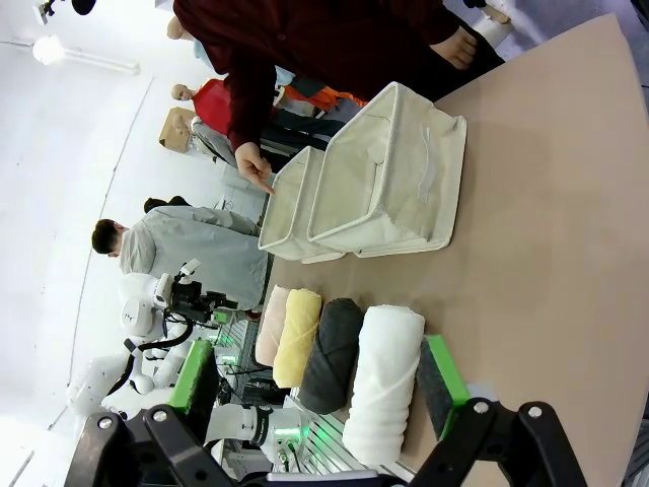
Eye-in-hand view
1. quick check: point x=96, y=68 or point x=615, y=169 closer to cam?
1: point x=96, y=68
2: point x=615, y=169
2: point x=615, y=169
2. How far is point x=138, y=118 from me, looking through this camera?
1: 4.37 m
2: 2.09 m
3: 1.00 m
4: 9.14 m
1: 4.37 m
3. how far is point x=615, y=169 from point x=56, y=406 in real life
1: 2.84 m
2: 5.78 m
2: 5.78 m
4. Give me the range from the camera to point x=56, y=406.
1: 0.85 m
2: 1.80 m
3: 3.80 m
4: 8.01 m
3: 3.80 m
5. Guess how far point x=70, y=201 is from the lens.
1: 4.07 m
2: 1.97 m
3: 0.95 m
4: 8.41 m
1: 4.07 m
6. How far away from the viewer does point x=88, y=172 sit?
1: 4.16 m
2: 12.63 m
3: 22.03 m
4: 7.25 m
1: 4.16 m
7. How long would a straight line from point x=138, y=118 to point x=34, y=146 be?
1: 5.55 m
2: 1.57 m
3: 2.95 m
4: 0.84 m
2: 1.57 m
